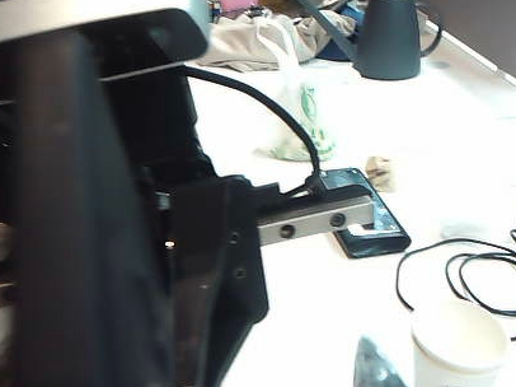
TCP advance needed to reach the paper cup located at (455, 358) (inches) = 8.6
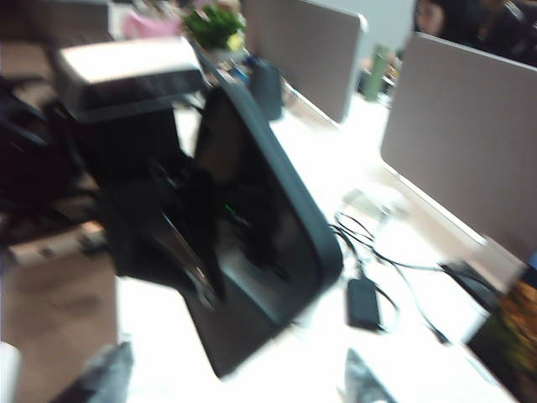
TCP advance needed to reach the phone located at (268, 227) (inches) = 1.6
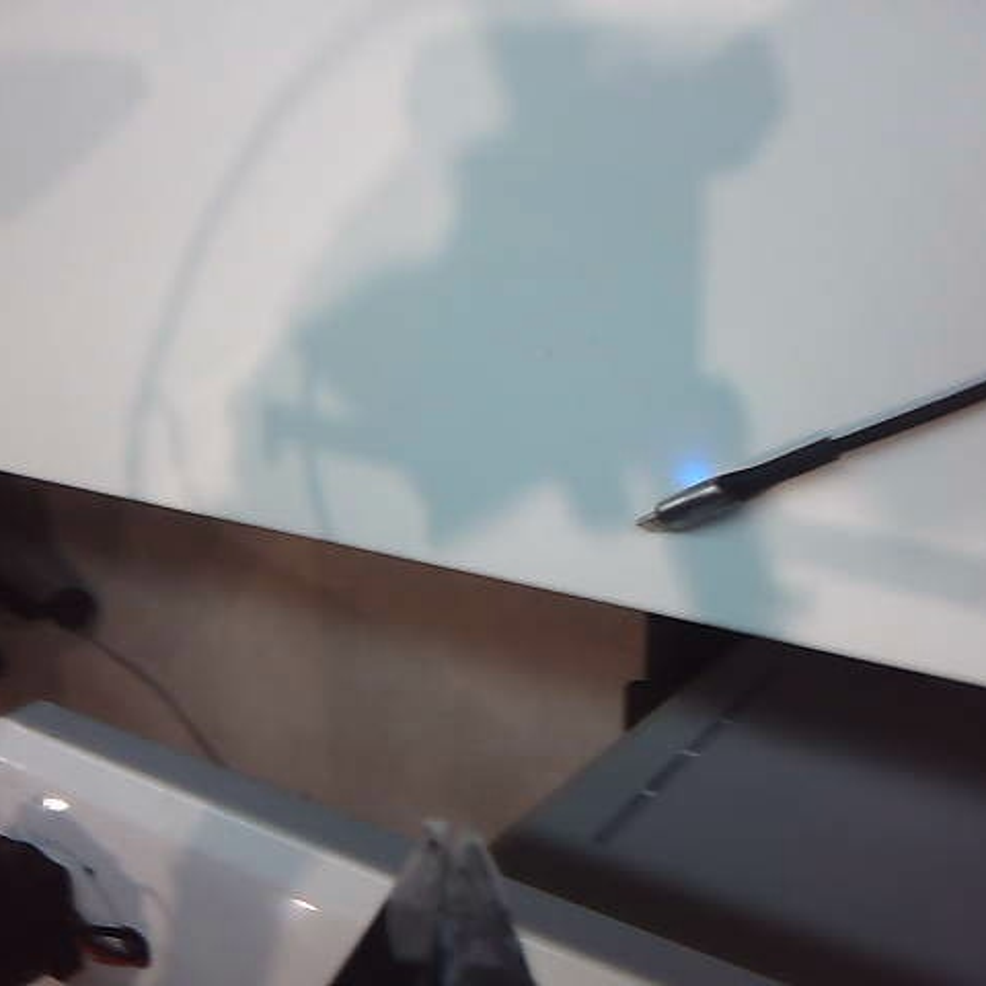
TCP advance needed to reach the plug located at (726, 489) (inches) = 4.9
